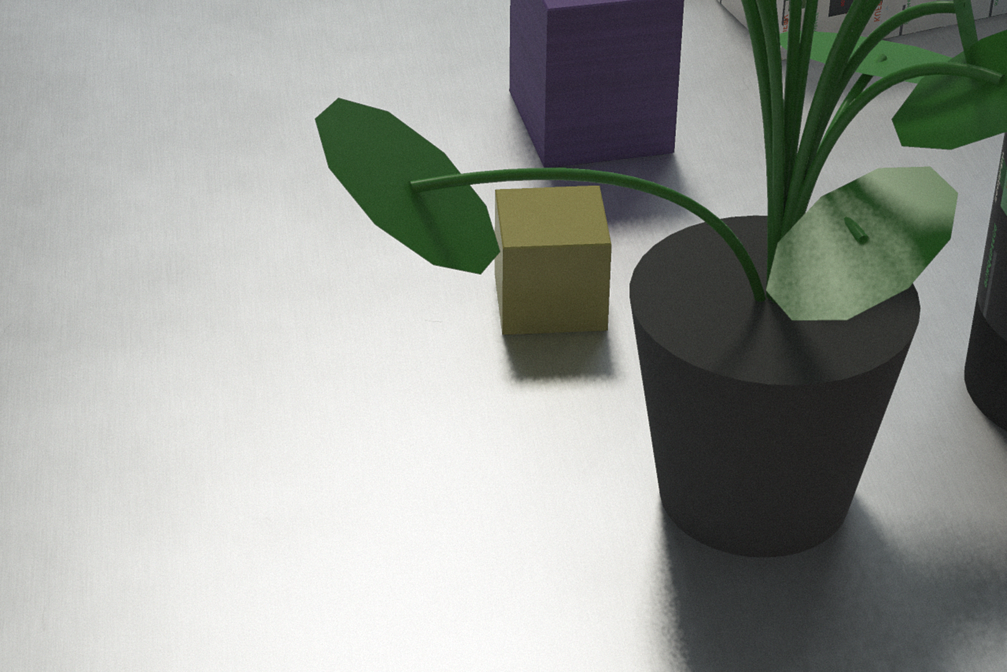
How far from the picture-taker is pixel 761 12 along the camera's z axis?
668 mm

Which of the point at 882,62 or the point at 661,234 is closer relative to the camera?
the point at 882,62

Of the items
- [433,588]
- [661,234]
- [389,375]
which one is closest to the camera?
[433,588]

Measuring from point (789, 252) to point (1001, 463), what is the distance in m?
0.200

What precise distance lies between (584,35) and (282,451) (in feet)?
0.825

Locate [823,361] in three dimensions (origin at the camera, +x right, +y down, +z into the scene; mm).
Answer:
(109, 9, 726)

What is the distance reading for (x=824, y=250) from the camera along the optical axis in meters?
0.671

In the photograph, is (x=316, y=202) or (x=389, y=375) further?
(x=316, y=202)

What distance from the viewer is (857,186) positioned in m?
0.691

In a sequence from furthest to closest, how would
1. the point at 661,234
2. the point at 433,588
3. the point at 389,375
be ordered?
the point at 661,234 > the point at 389,375 > the point at 433,588

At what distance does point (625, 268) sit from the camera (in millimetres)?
930

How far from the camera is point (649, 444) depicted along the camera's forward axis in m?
0.834

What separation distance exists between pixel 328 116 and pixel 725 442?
18.8 cm

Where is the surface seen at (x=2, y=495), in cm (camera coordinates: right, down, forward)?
(-19.0, 6.0, 80.8)

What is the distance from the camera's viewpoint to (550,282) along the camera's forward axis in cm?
87.6

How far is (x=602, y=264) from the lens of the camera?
87.2cm

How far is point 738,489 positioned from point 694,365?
0.059m

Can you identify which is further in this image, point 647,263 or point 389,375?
point 389,375

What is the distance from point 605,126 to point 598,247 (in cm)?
13.5

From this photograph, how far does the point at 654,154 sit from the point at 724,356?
0.955 ft

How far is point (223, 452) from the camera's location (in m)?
0.829

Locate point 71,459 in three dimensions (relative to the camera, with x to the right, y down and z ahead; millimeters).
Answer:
(-167, 48, 825)

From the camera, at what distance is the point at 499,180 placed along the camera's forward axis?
685mm
